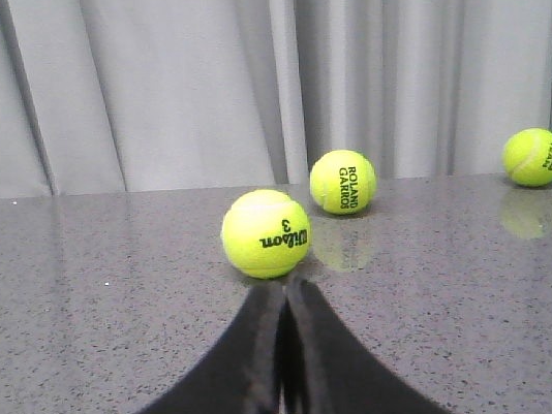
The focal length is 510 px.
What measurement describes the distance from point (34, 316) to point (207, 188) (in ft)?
1.11

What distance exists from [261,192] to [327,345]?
306 millimetres

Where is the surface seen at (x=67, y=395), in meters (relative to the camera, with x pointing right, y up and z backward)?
(-0.113, -0.103, -0.281)

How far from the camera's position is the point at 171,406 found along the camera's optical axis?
2.71 inches

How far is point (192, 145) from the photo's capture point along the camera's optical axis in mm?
660

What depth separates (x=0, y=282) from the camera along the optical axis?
0.43 m

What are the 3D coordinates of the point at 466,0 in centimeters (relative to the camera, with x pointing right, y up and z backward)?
(23.1, 25.1, -61.2)

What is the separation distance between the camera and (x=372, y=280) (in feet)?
1.26

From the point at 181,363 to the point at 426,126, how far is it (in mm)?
463

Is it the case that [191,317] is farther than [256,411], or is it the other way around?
[191,317]

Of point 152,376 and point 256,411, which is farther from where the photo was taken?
point 152,376

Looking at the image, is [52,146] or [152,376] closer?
[152,376]

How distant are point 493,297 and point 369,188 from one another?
199 mm

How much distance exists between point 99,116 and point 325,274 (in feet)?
1.31

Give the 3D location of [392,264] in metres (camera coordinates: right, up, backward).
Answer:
(0.094, -0.047, -0.409)

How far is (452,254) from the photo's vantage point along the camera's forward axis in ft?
1.38

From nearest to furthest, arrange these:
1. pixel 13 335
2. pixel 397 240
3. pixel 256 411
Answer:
1. pixel 256 411
2. pixel 13 335
3. pixel 397 240

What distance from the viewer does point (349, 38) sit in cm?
60.3

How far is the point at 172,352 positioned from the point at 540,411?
201 mm

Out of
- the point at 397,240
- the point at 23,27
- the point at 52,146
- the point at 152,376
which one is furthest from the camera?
the point at 52,146

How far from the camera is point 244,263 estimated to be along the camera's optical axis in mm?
378

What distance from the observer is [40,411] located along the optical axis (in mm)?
270

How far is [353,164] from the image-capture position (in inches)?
20.26
